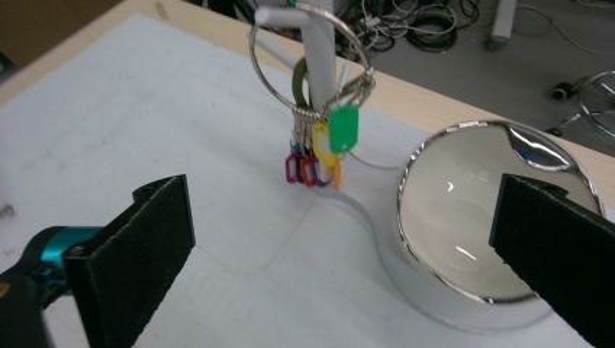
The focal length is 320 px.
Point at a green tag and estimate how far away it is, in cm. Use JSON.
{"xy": [344, 115], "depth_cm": 22.8}
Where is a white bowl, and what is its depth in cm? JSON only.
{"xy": [470, 292], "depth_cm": 20.7}
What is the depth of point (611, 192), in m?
0.304
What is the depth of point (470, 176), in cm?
26.2
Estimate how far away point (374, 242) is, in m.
0.298
